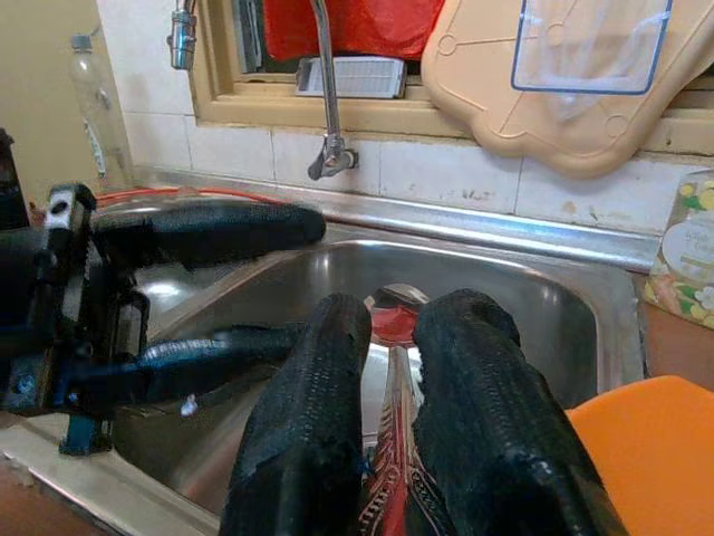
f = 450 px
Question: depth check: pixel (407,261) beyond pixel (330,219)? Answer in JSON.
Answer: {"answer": false}

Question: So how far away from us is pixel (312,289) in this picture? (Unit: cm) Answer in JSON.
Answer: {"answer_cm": 55.9}

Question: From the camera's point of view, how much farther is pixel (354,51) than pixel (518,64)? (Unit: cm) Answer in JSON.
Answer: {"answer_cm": 18.5}

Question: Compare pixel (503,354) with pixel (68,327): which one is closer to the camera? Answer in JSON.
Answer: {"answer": "pixel (503,354)"}

